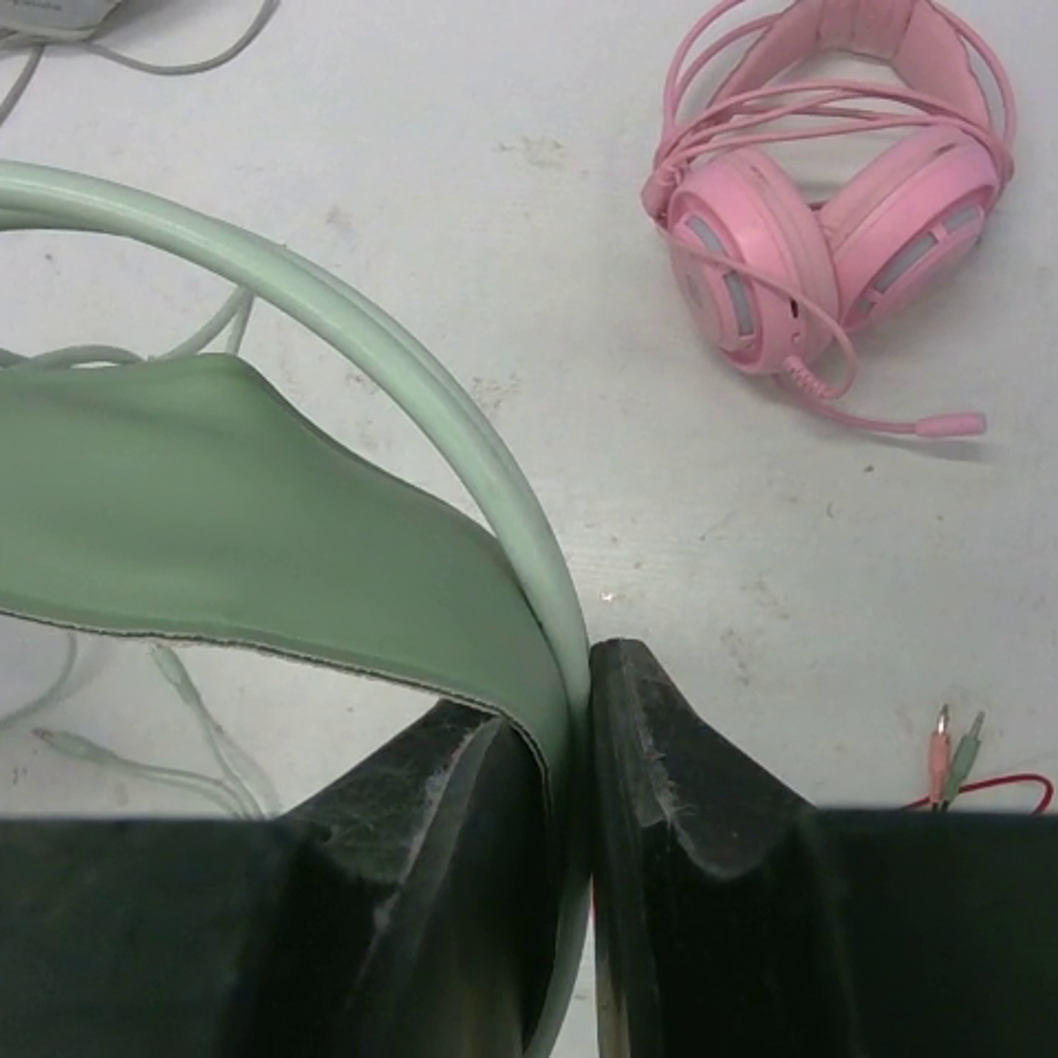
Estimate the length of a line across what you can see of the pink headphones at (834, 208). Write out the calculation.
Physical size: about 15.6 cm
Endpoints: (645, 189), (982, 224)
Apparent size = sqrt((982 - 645)^2 + (224 - 189)^2) = 339 px
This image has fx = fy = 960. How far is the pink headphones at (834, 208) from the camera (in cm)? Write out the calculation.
Distance from the camera = focal length * physical size / apparent size = 960 * 15.6 / 339 = 44.2 cm
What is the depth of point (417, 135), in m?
0.545
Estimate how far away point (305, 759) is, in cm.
49.9
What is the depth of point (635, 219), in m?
0.525
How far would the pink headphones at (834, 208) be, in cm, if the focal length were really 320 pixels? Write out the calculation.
Distance from the camera = focal length * physical size / apparent size = 320 * 15.6 / 339 = 14.7 cm
